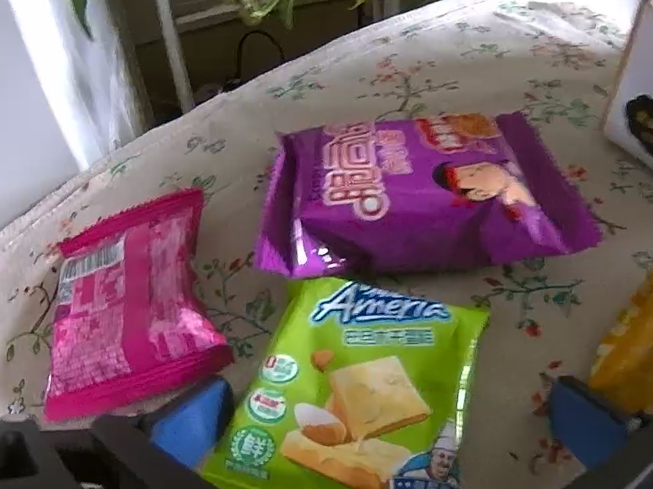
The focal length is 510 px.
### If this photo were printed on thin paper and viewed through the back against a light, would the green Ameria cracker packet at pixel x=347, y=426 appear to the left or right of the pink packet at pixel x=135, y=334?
left

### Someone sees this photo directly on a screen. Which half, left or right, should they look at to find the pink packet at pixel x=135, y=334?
left

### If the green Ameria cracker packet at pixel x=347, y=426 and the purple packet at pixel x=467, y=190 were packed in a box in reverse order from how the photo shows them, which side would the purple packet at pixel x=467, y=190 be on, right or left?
left

